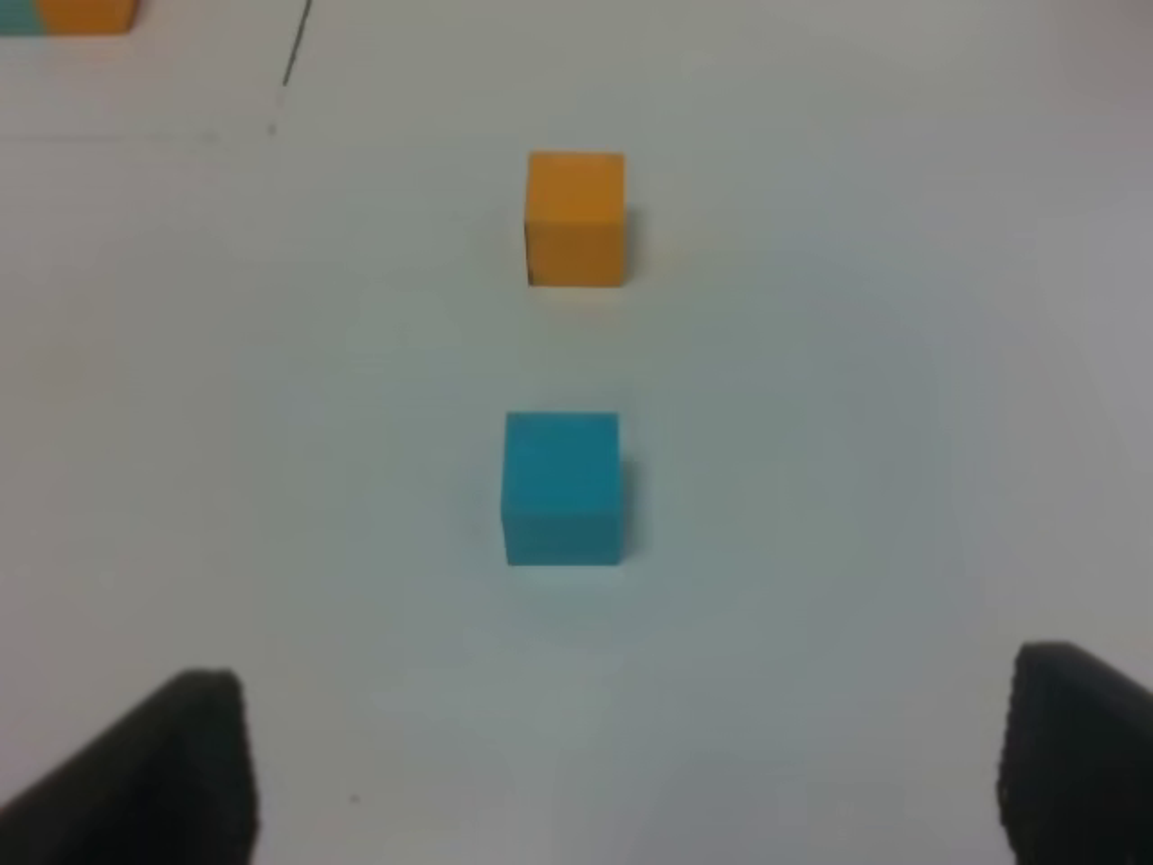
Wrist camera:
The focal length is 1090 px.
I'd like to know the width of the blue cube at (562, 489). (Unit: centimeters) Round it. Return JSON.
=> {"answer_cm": 4}
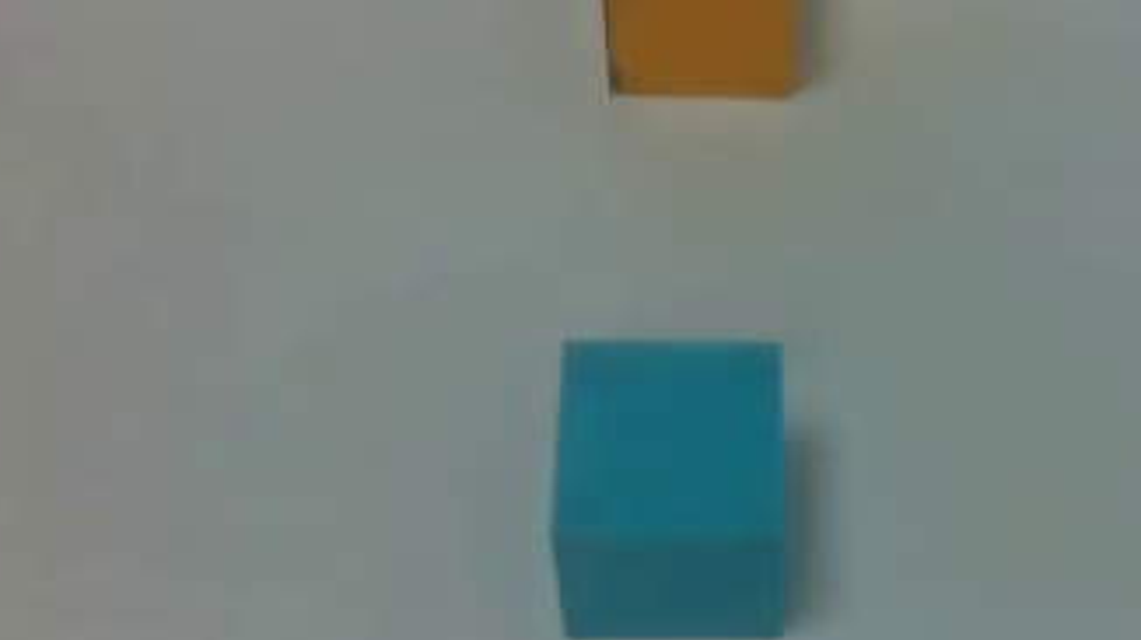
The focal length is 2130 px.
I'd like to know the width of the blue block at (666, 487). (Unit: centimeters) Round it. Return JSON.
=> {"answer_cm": 4}
